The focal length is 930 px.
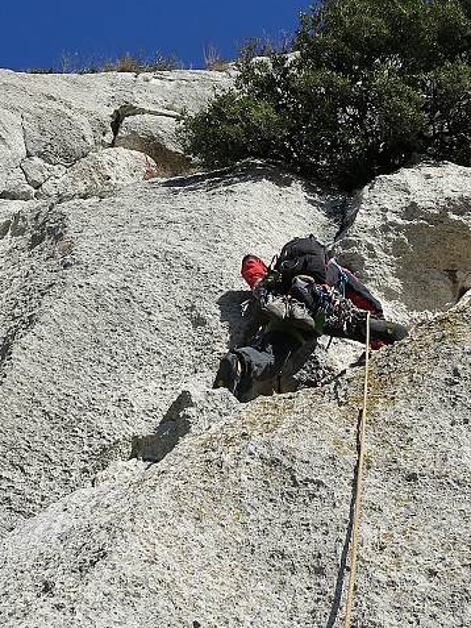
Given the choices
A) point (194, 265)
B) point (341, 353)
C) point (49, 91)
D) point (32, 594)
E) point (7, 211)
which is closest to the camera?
point (32, 594)

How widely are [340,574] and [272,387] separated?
297 cm

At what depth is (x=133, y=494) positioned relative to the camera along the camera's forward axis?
5.76 meters

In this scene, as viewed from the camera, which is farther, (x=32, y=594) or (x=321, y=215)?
(x=321, y=215)

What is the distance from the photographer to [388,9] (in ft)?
43.3

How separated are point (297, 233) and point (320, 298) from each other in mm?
2631

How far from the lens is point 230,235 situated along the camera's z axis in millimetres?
10050

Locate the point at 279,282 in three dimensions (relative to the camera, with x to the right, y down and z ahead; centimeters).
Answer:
(41, -30, 859)

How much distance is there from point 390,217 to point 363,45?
13.6ft

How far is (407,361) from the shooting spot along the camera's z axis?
21.6ft

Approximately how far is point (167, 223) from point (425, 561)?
599cm

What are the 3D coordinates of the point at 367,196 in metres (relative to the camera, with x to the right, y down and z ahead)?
(1.49, -1.32, 10.34)

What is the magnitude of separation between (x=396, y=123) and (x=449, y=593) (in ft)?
26.1

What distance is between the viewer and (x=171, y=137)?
15.0 m

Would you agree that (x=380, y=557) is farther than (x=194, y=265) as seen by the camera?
No

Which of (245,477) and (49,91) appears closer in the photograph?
(245,477)

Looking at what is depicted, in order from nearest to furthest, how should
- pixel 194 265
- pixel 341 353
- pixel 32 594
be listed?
1. pixel 32 594
2. pixel 341 353
3. pixel 194 265

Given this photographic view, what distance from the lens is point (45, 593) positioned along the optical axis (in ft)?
16.7

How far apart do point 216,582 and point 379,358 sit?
7.65 ft

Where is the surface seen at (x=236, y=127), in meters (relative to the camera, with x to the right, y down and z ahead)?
(0.01, -2.43, 11.97)

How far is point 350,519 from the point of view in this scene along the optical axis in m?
5.33

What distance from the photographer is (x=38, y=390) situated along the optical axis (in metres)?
8.09

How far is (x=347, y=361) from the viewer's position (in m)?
7.94
